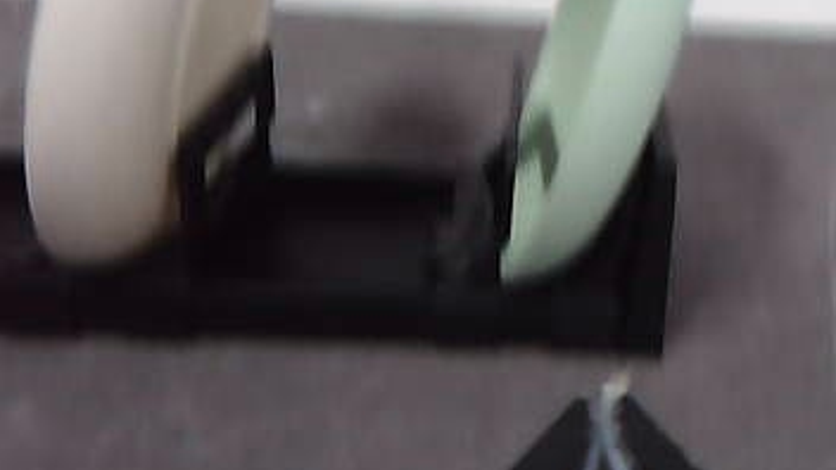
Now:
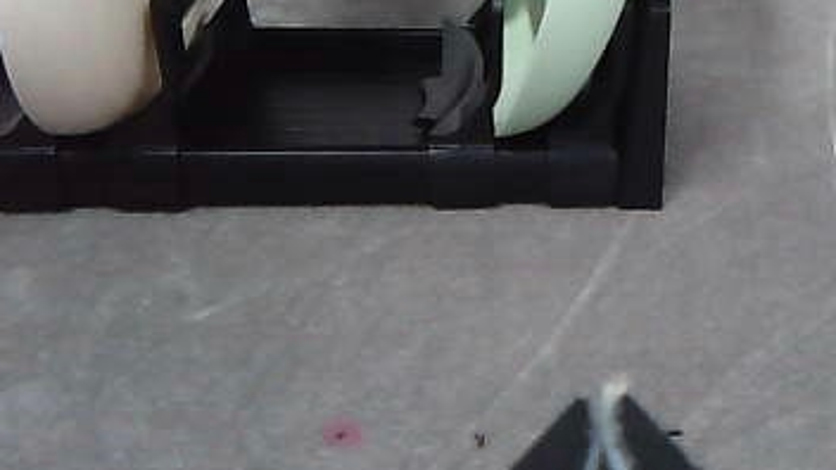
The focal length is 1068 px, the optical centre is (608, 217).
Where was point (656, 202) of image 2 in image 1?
[656, 353]
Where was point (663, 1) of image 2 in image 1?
[670, 152]
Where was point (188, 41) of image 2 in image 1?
[209, 178]
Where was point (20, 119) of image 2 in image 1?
[37, 250]
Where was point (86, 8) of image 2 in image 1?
[114, 149]
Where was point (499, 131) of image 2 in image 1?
[505, 280]
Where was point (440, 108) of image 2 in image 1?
[449, 250]
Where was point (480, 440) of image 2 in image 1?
out of view
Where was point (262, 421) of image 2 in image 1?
out of view
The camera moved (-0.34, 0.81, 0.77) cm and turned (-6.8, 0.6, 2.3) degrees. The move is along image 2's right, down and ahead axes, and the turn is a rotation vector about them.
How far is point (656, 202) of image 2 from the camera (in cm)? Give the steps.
In image 1: (656, 353)
Lens distortion: small
Corrected for the turn = (656, 353) rotated by (6.8, -0.6, -2.3) degrees = (647, 224)
Shift in y = 224 - 202 = 22 px
Pixels from centre = 224 - 217 = 7 px
Depth = (focal length × move down - pixels from centre × move ahead) / shift = (1068 × 0.81 - 7 × 0.77) / 22 = (865.08 - 5.39) / 22 = 859.69 / 22 = 39.1 cm
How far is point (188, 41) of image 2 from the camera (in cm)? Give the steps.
In image 1: (209, 178)
Lens distortion: small
Corrected for the turn = (209, 178) rotated by (6.8, -0.6, -2.3) degrees = (188, 66)
Shift in y = 66 - 41 = 25 px
Pixels from centre = 66 - 217 = -151 px
Depth = (focal length × move down - pixels from centre × move ahead) / shift = (1068 × 0.81 - (-151) × 0.77) / 25 = (865.08 - (-116.27)) / 25 = 981.35 / 25 = 39.3 cm
